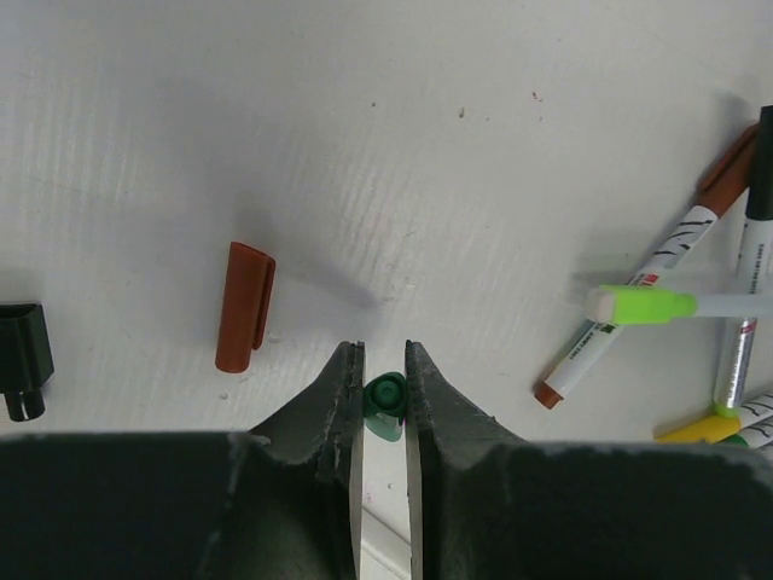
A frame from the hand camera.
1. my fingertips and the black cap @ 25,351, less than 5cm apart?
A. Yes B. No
B
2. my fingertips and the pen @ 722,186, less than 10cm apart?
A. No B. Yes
A
